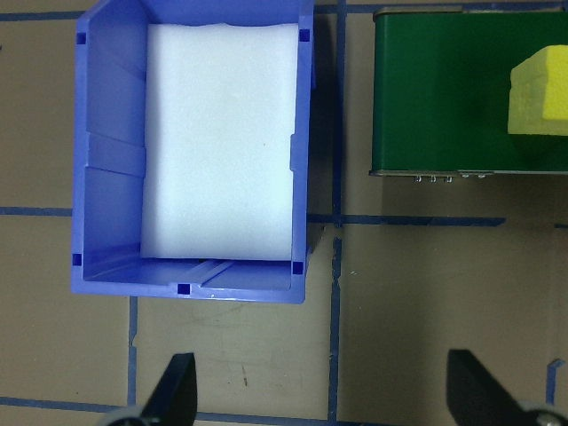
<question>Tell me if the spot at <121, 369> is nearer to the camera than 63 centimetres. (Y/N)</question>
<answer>Y</answer>
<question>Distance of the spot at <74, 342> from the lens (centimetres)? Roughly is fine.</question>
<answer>roughly 50 centimetres</answer>
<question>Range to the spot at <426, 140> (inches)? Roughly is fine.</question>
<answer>roughly 15 inches</answer>
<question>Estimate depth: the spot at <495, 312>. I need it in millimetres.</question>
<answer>roughly 450 millimetres</answer>
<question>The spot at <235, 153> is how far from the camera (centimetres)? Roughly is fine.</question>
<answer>roughly 44 centimetres</answer>
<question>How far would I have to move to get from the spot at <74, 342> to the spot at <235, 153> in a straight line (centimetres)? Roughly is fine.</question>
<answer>roughly 31 centimetres</answer>
